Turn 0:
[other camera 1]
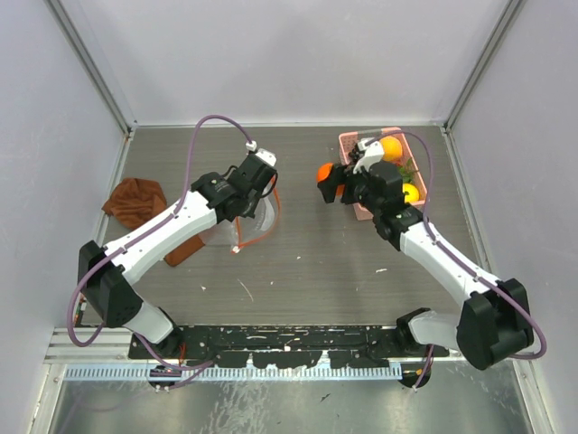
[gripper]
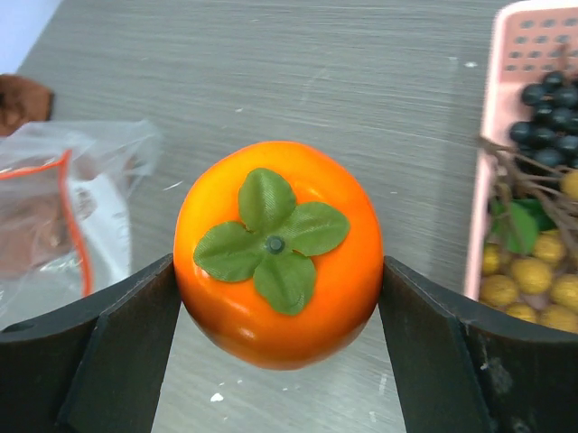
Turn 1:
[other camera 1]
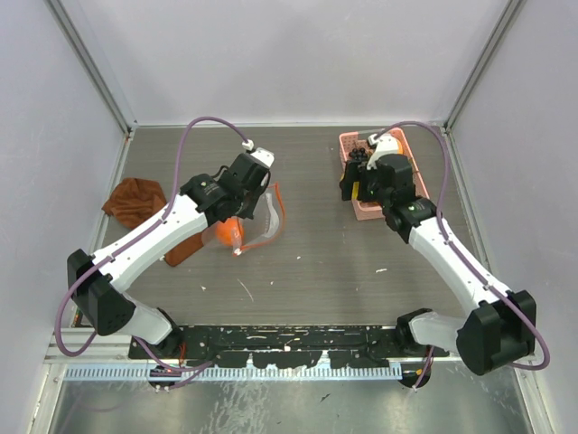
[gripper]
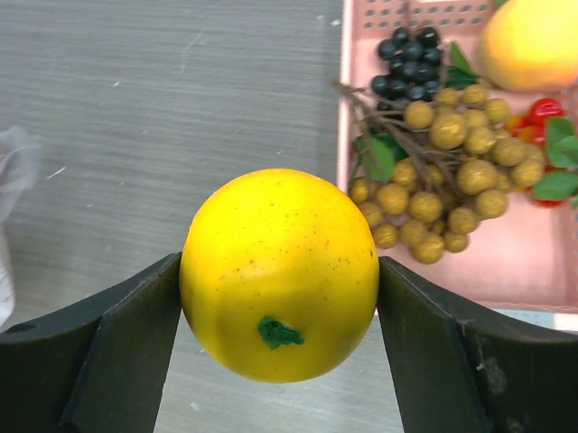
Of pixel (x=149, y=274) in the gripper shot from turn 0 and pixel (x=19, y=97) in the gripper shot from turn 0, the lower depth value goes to pixel (x=149, y=274) in the gripper shot from turn 0.
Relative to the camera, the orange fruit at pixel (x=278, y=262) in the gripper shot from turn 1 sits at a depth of 109mm.
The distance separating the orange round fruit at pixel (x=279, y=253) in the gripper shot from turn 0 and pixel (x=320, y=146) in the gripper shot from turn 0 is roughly 288mm.
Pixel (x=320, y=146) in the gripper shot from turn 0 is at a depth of 389mm.
